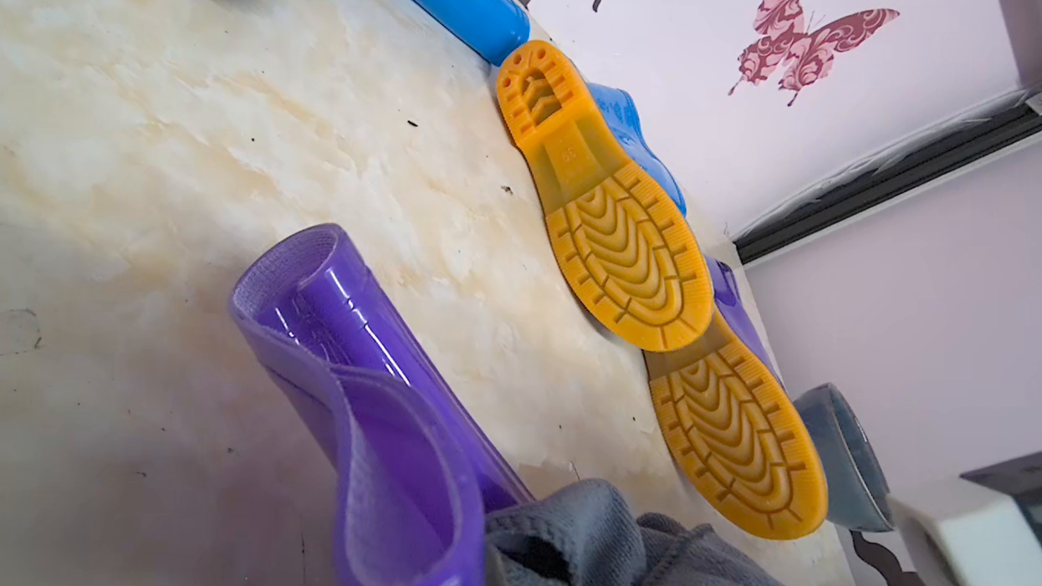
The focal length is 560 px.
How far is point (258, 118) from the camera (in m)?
0.256
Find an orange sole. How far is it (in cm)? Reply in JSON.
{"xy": [622, 238], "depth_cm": 38.4}
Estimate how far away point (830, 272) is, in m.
0.844
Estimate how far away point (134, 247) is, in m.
0.188
